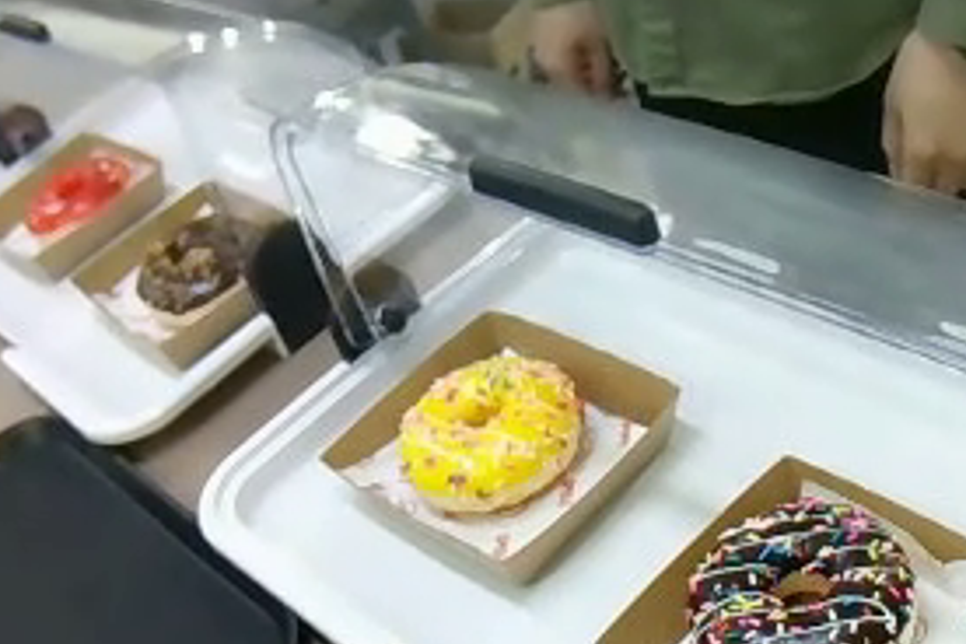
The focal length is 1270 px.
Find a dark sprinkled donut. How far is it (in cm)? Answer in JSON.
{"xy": [803, 596], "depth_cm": 50.3}
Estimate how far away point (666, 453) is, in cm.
62.9
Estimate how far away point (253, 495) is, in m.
0.649
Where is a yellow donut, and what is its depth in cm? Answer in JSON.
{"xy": [495, 432], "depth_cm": 61.1}
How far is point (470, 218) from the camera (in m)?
0.816
